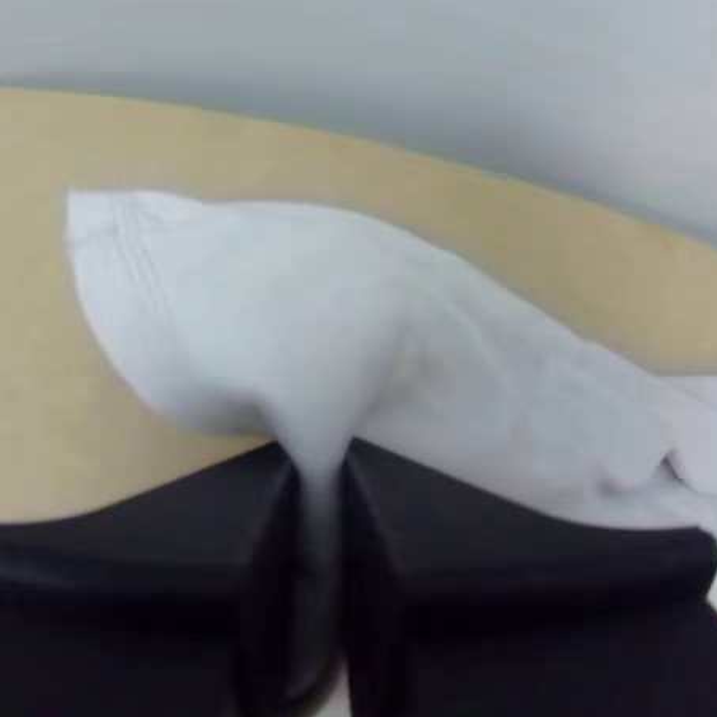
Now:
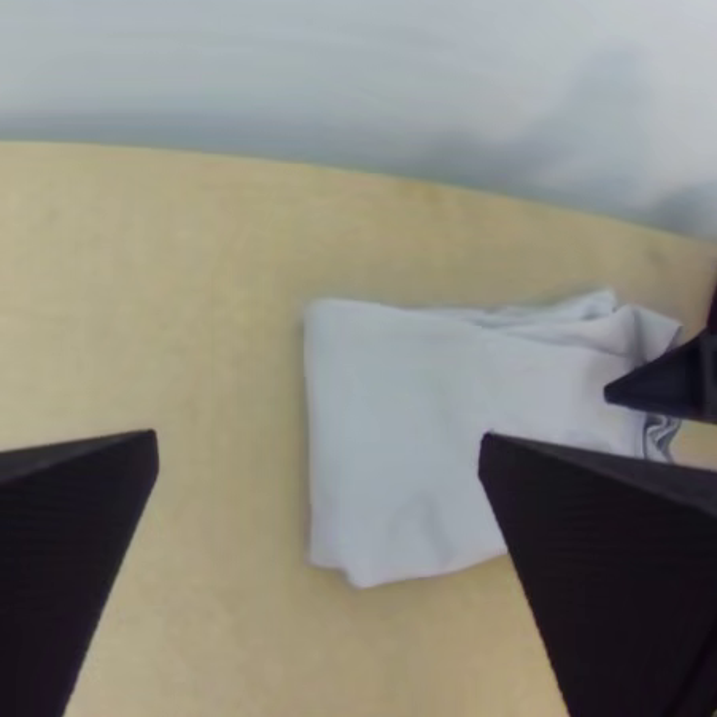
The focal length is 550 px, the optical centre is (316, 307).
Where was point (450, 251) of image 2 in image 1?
[686, 307]
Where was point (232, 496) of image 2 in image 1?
hidden
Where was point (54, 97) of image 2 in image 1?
[288, 70]
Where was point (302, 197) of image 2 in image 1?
[558, 230]
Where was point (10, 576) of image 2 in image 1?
on the gripper
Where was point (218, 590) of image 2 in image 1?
hidden
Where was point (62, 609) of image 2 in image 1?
on the gripper
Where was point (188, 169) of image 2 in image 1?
[441, 180]
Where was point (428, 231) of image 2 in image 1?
[668, 282]
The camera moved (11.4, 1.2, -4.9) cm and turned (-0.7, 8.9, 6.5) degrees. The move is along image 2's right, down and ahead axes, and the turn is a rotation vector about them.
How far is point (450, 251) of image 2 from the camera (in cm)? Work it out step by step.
Match in image 1: (686, 307)
Lens distortion: too large to triangulate
Depth ≈ 44.1 cm
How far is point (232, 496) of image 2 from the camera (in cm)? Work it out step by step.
Match in image 1: hidden, so can't triangulate
Depth ≈ 31.3 cm
